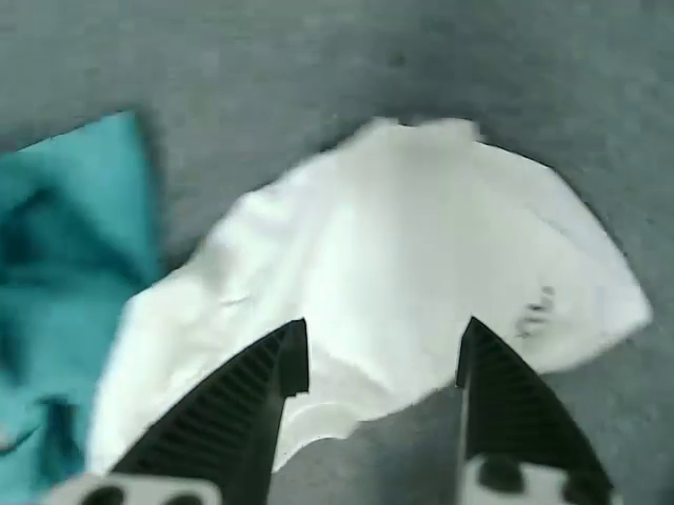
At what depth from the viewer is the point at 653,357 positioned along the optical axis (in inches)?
10.22

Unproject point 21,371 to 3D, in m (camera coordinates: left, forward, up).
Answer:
(0.129, 0.196, -0.049)

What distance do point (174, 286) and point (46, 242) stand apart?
79 millimetres

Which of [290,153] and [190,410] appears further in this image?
[290,153]

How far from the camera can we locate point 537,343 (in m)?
0.25

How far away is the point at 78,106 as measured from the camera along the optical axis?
274 millimetres

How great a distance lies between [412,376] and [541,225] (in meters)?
0.10

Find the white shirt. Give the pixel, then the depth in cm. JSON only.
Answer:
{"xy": [400, 242], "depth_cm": 24.1}

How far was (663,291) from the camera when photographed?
25.8 cm

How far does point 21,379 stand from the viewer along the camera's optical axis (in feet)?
0.65

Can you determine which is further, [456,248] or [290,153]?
[290,153]

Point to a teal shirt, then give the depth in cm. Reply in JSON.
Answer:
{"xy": [63, 274], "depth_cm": 21.9}

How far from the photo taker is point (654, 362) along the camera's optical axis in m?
0.26

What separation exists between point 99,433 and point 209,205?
0.13 meters

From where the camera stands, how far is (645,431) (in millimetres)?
261

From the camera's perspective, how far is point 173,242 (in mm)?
272

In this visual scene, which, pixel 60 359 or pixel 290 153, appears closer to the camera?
pixel 60 359

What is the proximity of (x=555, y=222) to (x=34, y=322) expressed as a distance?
0.818 ft

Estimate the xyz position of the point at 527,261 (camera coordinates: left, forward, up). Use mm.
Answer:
(-99, 245, -4)
